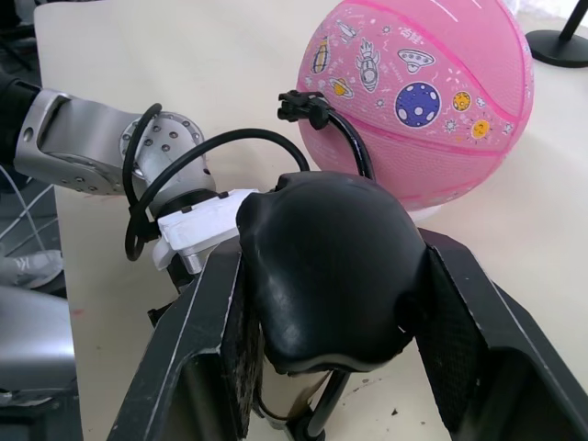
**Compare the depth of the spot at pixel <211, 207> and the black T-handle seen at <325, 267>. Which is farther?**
spot at pixel <211, 207>

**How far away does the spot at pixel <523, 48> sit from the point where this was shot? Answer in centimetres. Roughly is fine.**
23

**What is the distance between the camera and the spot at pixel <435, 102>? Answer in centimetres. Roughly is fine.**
22

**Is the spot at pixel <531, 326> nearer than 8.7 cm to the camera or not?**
yes

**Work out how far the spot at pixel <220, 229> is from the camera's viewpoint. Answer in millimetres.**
198

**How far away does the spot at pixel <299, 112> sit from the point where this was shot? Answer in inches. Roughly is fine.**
9

